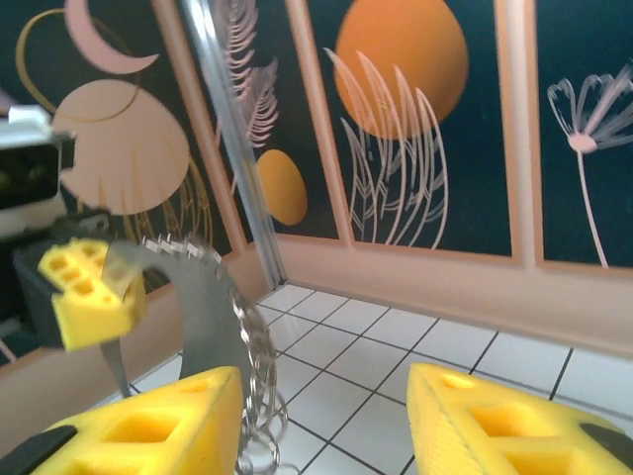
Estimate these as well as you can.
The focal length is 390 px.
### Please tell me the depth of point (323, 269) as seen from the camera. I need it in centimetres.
90.6 cm

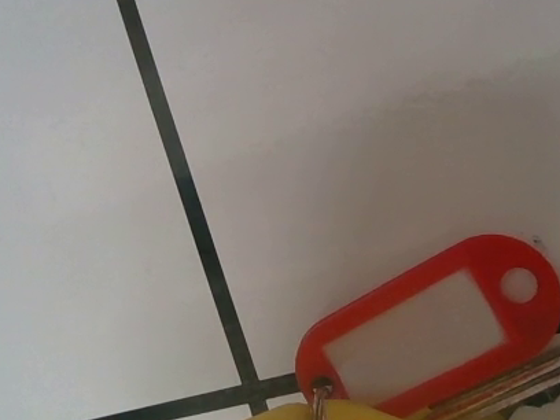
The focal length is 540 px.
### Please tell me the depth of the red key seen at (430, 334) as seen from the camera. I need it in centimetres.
9.5 cm

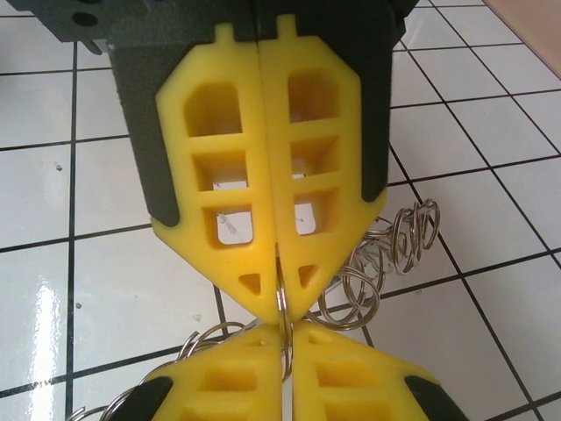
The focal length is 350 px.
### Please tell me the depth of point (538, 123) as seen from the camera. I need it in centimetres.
41.2 cm

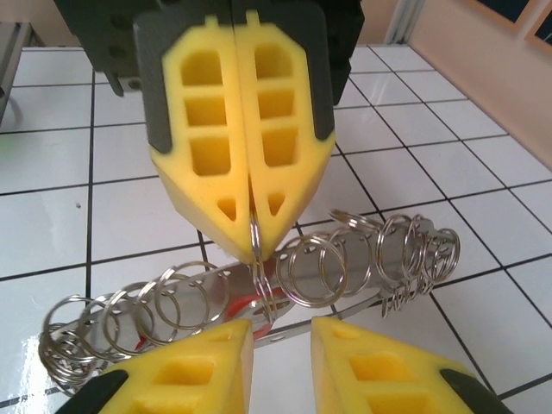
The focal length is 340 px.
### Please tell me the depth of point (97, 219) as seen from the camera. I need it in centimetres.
33.2 cm

